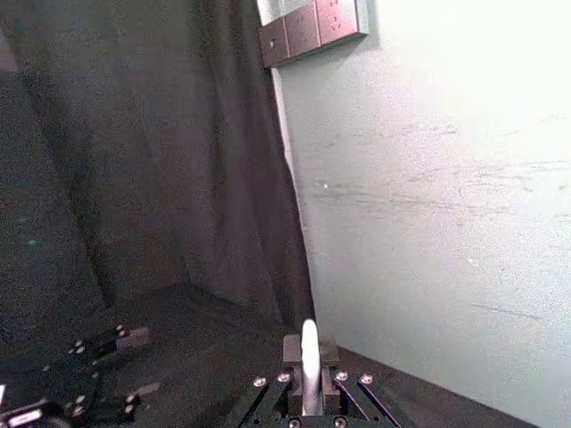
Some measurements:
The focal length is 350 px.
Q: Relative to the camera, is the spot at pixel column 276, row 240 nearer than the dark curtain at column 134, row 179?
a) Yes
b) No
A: b
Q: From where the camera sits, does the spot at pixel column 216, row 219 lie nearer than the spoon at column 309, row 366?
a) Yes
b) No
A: b
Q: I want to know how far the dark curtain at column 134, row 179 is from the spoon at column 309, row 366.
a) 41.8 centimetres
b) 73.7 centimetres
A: b
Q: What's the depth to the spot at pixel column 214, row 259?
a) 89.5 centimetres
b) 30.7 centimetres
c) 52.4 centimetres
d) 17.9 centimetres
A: a
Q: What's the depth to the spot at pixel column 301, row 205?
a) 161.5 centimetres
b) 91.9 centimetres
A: b
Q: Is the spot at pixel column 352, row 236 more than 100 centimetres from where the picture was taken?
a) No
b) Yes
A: a
